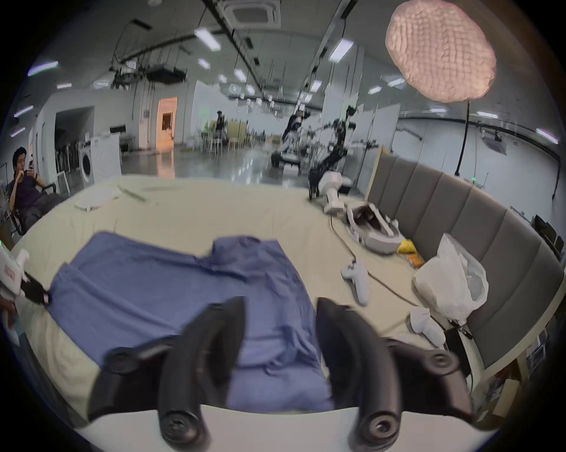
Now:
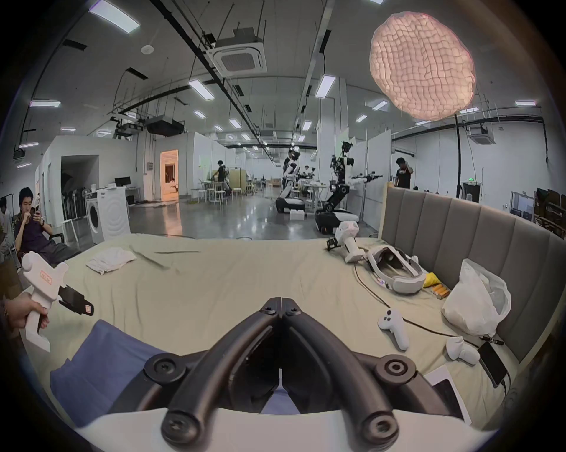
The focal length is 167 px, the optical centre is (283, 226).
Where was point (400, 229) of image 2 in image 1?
[386, 193]
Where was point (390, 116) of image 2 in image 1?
[404, 95]
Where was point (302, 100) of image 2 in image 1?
[314, 60]
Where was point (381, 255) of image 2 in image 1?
[361, 212]
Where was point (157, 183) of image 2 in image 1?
[153, 131]
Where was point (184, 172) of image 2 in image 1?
[181, 121]
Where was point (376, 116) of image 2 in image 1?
[390, 92]
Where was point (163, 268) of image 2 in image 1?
[144, 201]
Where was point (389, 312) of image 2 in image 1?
[354, 262]
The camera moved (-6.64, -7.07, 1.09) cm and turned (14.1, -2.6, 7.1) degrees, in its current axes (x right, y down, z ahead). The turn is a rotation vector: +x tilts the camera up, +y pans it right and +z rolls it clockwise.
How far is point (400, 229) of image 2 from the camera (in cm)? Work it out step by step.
Match in image 1: (386, 193)
Lens distortion: too large to triangulate
Depth: about 79.1 cm
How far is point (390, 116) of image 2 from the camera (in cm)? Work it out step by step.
Match in image 1: (404, 95)
Lens distortion: too large to triangulate
Depth: about 538.3 cm
